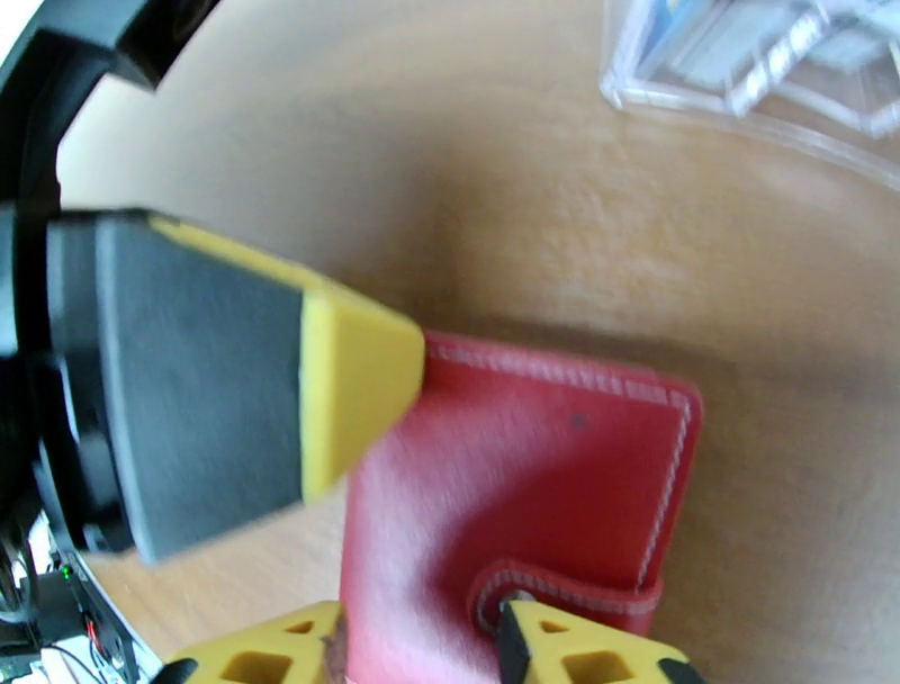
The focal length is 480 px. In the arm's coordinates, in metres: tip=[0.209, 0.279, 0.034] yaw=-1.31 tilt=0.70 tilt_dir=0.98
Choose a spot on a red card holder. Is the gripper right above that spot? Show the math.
Red card holder: at (532, 474)
Going straight down, the gripper lands at: (473, 588)
Gap right in the picture ≈ 0.012 m
Gap up in the picture ≈ 0.028 m
Picture right, in the arm's axes = (cos(yaw), sin(yaw)) = (cos(-1.31), sin(-1.31)) = (0.258, -0.966)
Picture up, in the arm's axes = (-sin(yaw), cos(yaw)) = (0.966, 0.258)
Move = gap right × picture right + gap up × picture up = 0.012 × (0.258, -0.966) + 0.028 × (0.966, 0.258) = (0.030, -0.004) m
Goal = tip + move = (0.209, 0.279) + (0.030, -0.004) = (0.239, 0.275) m
Distance to move = √(0.030² + (-0.004)²) = 0.030 m
Lined up (within 0.02 m)? 0.030 ≥ 0.02, so no
